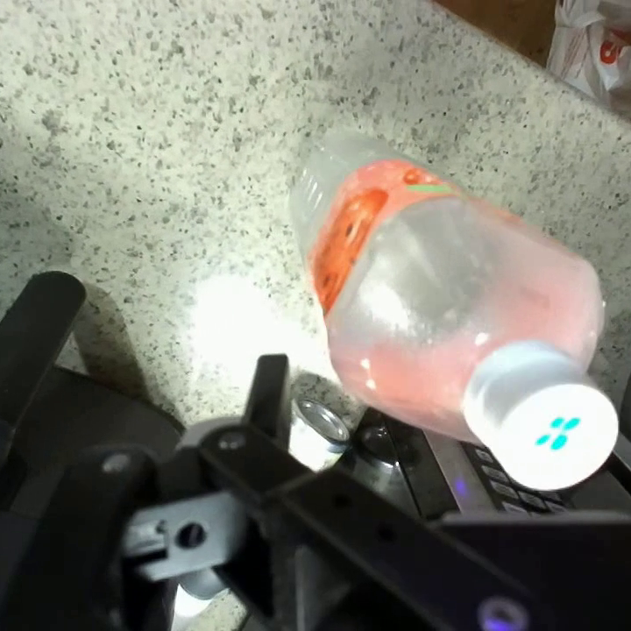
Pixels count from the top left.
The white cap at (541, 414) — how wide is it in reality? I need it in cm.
4.2
